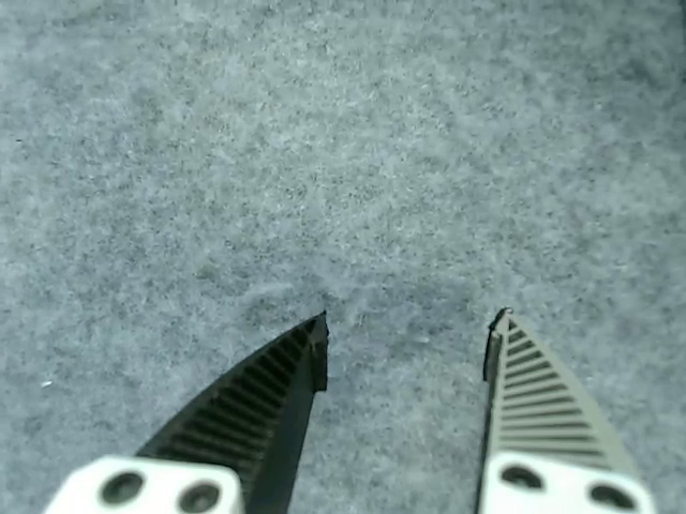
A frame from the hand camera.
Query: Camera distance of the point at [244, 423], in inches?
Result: Roughly 3.6 inches from the viewpoint.
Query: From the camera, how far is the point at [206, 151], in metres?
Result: Approximately 0.150 metres.
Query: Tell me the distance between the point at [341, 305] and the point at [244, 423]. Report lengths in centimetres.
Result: Just about 5.3 centimetres.
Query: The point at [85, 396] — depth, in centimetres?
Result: Somewhere near 14.7 centimetres.
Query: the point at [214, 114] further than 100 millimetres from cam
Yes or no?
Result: Yes
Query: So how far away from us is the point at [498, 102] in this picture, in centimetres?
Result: Somewhere near 13.9 centimetres.
